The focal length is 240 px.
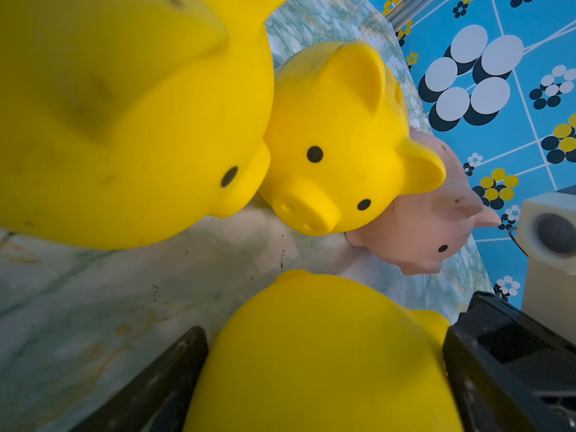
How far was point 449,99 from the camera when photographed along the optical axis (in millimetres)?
566

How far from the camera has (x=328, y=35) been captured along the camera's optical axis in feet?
0.937

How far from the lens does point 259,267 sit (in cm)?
14.9

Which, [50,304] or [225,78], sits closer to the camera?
[225,78]

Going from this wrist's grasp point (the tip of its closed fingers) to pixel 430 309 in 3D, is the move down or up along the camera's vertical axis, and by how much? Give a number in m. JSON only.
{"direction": "down", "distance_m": 0.057}

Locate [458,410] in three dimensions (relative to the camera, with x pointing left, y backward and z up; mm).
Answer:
(-58, -78, -62)

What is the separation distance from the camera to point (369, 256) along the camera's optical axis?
0.220m

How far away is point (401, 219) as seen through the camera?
6.87 inches

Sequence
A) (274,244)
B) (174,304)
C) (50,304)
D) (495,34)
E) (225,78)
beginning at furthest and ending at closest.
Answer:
(495,34) > (274,244) > (174,304) > (50,304) > (225,78)

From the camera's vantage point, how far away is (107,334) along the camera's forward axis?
0.104m

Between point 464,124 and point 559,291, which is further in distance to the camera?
point 464,124

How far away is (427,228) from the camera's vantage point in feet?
0.548

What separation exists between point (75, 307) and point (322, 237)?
0.137 meters

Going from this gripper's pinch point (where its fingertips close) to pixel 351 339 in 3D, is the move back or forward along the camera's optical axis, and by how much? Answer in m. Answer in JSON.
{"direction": "back", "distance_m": 0.020}

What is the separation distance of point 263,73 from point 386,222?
0.148m

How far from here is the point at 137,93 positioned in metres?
0.051

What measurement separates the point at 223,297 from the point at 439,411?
10.1 centimetres

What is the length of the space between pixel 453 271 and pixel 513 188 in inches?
13.27

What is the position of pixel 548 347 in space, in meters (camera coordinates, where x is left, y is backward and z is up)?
(-0.140, -0.116, -0.067)

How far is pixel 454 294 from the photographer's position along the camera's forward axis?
328mm

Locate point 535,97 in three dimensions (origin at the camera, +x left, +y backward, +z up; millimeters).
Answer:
(-531, -442, 238)

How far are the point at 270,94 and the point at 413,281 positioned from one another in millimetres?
258

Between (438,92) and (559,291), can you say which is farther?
(438,92)

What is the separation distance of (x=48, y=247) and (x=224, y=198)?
6.5cm

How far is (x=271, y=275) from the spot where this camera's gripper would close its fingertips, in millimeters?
62

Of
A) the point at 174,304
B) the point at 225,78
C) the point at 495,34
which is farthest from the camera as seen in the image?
the point at 495,34

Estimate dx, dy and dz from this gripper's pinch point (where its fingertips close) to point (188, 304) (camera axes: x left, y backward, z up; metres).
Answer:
(0.058, -0.025, 0.007)
